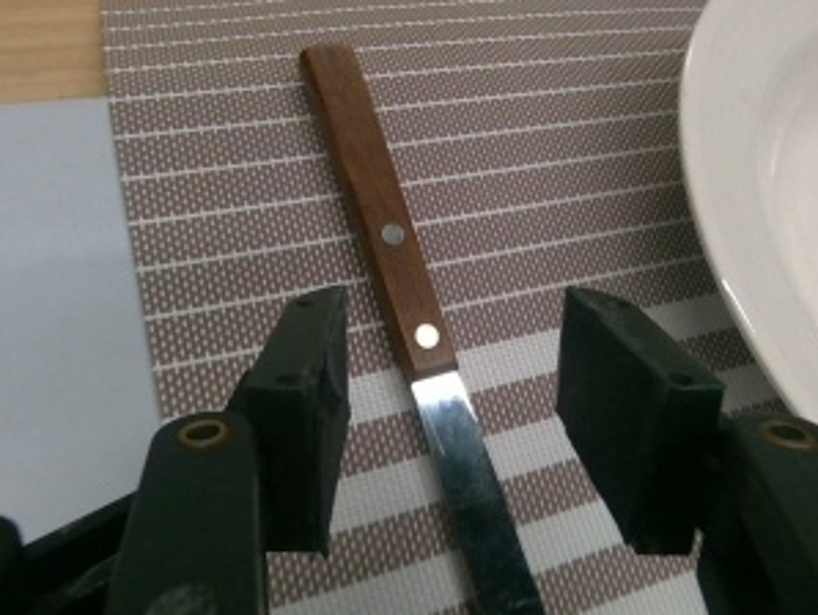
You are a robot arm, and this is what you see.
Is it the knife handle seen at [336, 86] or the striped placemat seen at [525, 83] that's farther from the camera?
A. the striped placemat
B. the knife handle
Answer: A
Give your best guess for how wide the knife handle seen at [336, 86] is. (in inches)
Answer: 0.6in
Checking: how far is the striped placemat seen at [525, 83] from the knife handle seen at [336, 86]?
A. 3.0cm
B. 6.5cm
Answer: B
